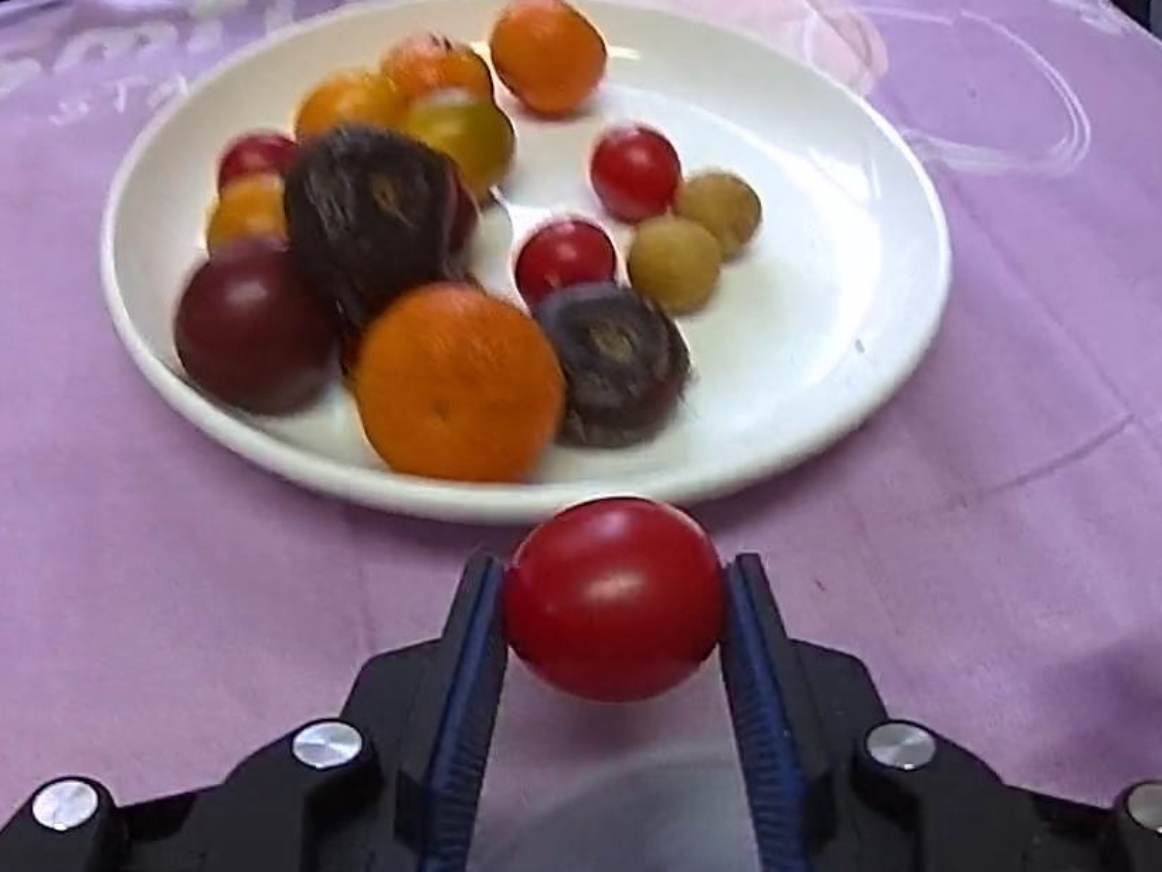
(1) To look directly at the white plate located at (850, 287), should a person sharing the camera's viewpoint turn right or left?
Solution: right
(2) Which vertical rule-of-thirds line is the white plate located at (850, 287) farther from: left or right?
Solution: left
